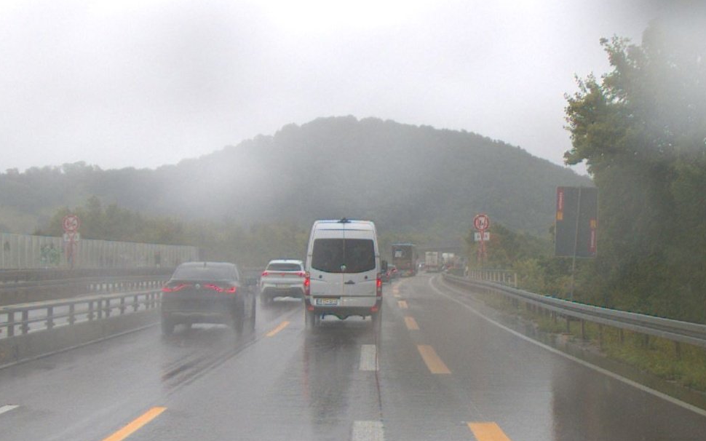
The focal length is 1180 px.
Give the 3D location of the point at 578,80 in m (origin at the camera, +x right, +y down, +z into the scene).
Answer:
(7.78, -4.62, 40.58)

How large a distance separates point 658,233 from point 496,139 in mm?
18523

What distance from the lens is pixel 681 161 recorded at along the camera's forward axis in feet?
97.6

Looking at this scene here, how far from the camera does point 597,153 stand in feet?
113

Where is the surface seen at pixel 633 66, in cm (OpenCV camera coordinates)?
(901, -470, 3761)

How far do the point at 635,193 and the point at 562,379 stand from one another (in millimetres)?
18563

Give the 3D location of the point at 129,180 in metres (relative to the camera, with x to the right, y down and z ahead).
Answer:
(-10.02, -1.68, 53.01)

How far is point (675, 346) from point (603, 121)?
15.7 meters

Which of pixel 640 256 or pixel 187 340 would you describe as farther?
pixel 640 256

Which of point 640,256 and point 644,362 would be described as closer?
point 644,362

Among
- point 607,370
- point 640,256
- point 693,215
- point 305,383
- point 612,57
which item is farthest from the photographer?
point 640,256

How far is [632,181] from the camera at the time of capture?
129 feet

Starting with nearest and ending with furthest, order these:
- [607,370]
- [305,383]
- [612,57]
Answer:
[607,370] → [305,383] → [612,57]

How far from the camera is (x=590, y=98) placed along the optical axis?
3413cm

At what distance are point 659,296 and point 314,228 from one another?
1158cm

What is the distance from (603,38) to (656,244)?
6.10 metres

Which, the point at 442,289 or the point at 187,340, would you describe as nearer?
the point at 187,340

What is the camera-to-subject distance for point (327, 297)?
28.9 metres

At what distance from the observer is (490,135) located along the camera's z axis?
5378cm

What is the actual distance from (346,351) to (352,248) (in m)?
2.41

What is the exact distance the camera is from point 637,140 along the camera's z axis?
33.2 metres

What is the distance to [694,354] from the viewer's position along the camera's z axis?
18394 millimetres

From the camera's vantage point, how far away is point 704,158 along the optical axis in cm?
3059
